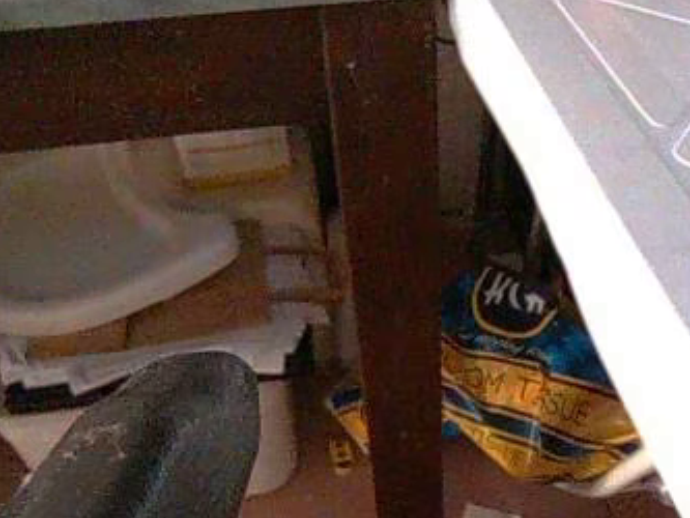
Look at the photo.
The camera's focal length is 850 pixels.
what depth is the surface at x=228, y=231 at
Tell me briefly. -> About 37.6 in from the camera.
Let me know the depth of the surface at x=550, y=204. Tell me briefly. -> Its depth is about 11.1 in.
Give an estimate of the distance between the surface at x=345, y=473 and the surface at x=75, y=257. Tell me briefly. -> That's roughly 15.9 in.
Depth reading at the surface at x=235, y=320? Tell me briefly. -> That's 35.4 in.
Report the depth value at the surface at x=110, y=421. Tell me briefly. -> I'd estimate 3.2 in.
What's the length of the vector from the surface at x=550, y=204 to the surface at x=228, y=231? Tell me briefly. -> About 27.6 in apart.
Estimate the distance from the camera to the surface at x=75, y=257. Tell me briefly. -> About 37.5 in.
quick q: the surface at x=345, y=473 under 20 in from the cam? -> No.
